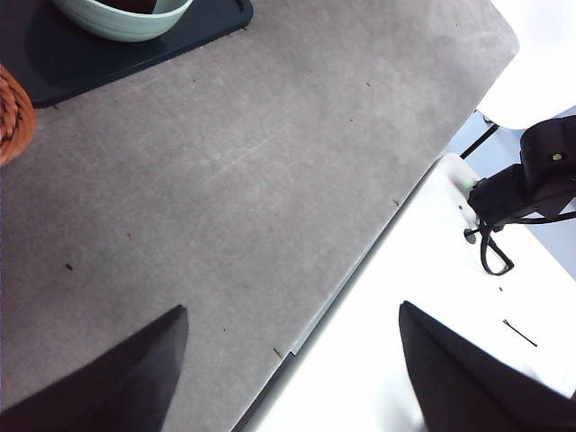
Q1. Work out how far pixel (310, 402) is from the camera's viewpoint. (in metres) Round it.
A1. Pixel (310, 402) sits about 0.31 metres away.

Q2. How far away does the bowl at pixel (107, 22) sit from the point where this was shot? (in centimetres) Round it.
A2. Approximately 30 centimetres.

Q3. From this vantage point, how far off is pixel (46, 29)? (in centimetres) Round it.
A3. Somewhere near 32 centimetres.

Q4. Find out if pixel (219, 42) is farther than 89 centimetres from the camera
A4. No

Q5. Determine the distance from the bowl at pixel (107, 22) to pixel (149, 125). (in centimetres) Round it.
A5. My estimate is 8 centimetres.

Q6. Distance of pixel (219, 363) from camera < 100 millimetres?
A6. No

